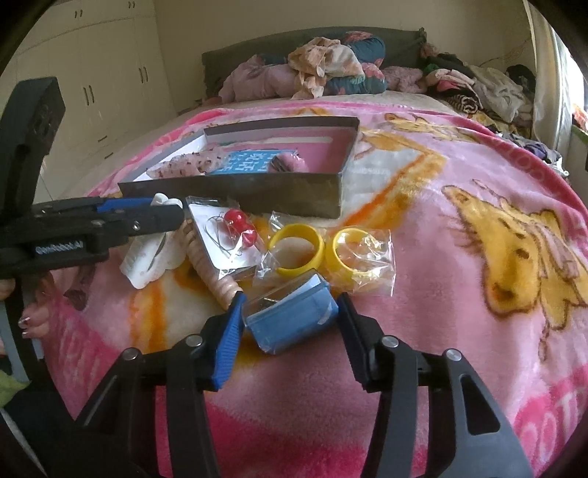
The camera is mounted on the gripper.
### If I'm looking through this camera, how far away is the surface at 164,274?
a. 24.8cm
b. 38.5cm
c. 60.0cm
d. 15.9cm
d

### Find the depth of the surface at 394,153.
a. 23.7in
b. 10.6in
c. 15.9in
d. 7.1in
b

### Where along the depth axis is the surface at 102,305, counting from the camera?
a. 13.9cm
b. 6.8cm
a

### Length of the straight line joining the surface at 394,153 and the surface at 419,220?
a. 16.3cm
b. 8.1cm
a

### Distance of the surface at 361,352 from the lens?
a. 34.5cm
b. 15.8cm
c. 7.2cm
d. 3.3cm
c

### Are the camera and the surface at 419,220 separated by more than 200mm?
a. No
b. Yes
a

